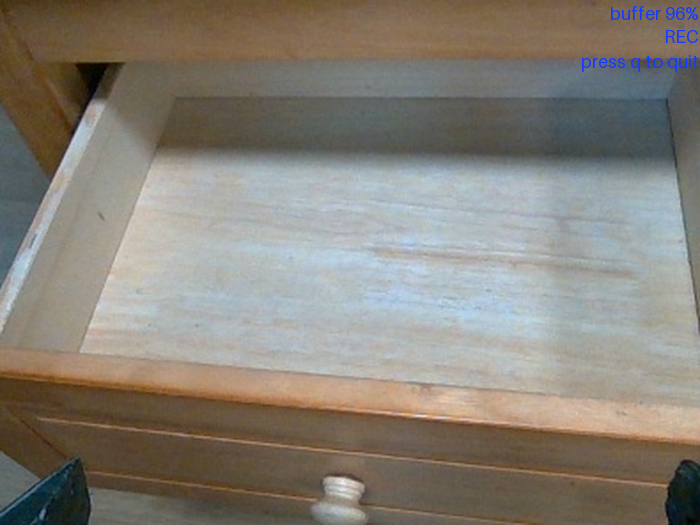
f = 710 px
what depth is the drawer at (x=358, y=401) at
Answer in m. about 0.236 m
